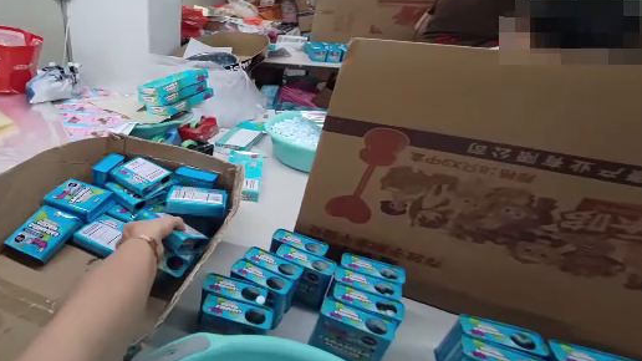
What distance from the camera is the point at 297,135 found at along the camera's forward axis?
1062mm

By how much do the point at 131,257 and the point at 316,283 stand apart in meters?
0.316

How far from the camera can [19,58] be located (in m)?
0.821

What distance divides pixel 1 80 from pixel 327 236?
38.27 inches

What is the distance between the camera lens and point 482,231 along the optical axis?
65.1 cm

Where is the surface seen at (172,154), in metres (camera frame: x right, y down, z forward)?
(-0.297, -0.063, 0.770)

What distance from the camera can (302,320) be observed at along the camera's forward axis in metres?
0.683

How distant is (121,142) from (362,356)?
612 mm

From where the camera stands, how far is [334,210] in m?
0.668

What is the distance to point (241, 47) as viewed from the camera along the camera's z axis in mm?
1892

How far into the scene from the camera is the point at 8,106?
32.66 inches

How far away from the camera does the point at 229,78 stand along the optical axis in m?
1.280

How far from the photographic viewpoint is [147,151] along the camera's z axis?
0.768 m

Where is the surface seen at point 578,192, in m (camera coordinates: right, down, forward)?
(0.280, 0.007, 0.588)

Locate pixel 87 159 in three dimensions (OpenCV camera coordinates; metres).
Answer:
(-0.485, -0.045, 0.742)
